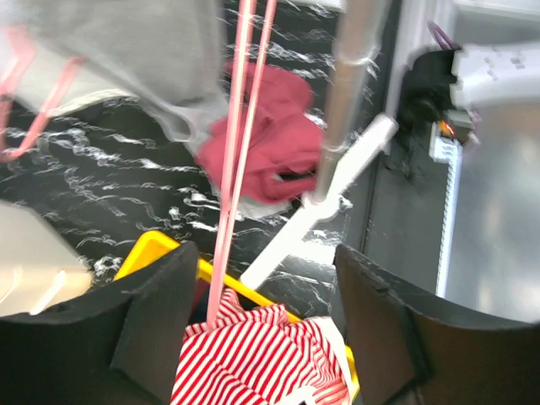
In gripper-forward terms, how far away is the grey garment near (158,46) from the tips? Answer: 10.1 inches.
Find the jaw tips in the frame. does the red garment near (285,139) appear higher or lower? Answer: Higher.
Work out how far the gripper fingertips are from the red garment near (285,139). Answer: 15.1 inches.
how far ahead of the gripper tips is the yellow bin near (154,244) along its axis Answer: 7.9 inches.
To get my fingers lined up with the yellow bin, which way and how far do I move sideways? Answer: 7.1 inches to the left.
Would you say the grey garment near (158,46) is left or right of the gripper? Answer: Left.
